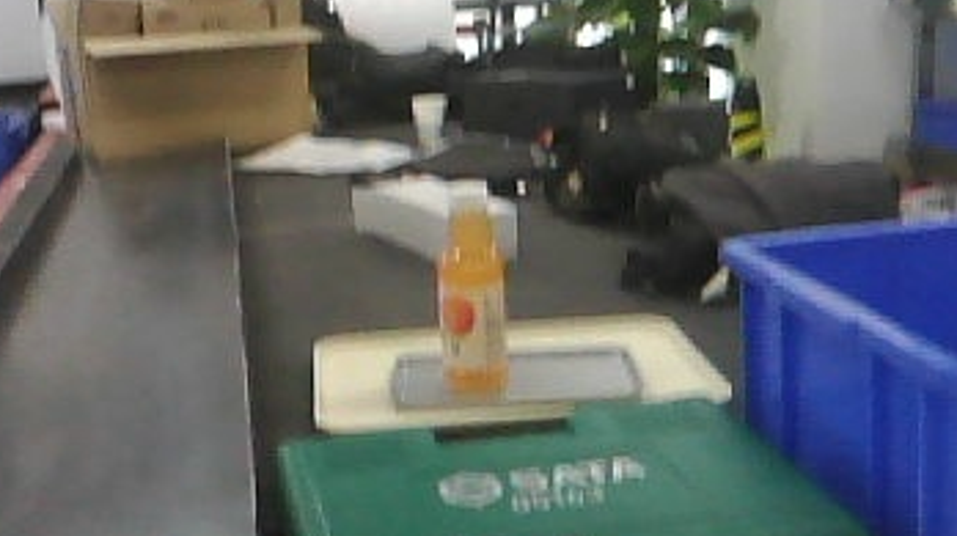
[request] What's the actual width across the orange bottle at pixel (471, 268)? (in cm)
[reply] 6.1cm
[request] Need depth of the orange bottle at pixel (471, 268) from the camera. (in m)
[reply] 1.237m
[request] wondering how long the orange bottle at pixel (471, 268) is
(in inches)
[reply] 7.6in
